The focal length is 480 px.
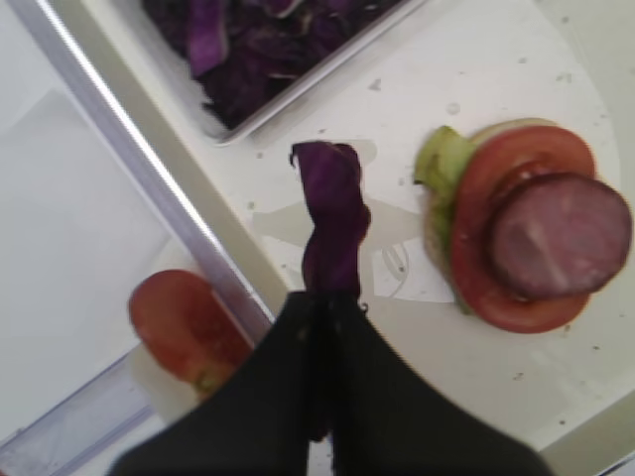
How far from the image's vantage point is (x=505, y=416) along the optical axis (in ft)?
0.83

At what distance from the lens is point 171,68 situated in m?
0.23

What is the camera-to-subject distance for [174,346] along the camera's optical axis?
0.20 metres

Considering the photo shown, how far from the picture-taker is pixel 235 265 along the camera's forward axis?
0.23m

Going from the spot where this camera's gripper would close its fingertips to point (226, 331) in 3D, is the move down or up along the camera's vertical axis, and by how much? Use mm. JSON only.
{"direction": "down", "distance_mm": 25}

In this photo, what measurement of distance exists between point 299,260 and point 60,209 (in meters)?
0.12

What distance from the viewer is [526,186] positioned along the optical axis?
206 mm

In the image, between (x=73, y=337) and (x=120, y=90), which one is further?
(x=73, y=337)

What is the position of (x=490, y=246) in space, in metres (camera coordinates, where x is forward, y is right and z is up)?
(0.205, 0.072, -0.013)

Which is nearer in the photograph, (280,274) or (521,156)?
(521,156)

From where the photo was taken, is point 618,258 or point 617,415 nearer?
point 618,258

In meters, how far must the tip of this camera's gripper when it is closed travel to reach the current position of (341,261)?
0.02

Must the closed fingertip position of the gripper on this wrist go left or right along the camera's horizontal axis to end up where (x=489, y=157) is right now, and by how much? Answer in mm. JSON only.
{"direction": "right", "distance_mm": 73}

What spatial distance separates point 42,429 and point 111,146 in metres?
0.16

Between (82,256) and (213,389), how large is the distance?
10.6 centimetres

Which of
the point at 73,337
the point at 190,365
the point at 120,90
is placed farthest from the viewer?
the point at 73,337

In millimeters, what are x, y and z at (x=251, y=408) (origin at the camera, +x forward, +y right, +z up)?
(69, -10, -27)

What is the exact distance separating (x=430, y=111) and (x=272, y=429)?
0.20 metres

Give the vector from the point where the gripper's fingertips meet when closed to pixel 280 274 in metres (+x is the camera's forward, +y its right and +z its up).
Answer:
(0.126, -0.021, -0.002)

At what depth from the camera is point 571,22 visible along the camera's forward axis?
0.23 meters

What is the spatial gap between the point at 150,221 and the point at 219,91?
0.255 ft

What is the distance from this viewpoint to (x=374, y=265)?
0.805 ft

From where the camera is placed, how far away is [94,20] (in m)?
0.23

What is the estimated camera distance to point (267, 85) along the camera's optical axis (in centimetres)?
20.6

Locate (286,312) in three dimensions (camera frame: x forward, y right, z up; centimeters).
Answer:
(10.4, -0.7, -2.1)

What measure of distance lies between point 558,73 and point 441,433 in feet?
0.71

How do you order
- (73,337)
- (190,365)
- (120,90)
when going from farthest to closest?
(73,337) → (120,90) → (190,365)
